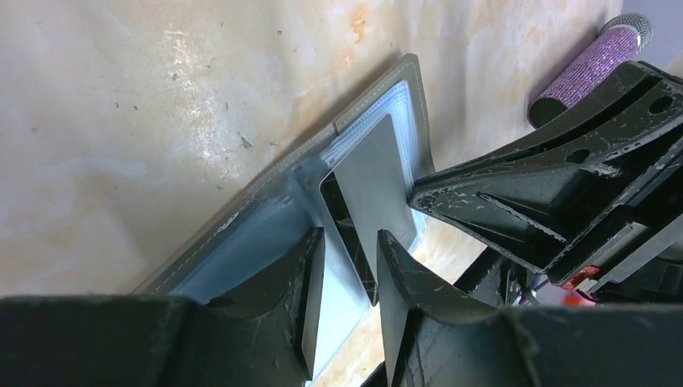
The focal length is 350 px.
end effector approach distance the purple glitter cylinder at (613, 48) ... 10.1 in.
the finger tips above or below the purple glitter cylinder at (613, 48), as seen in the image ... Below.
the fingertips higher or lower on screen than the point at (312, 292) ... Higher.
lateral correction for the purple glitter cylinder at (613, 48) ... Right by 10.6 in.
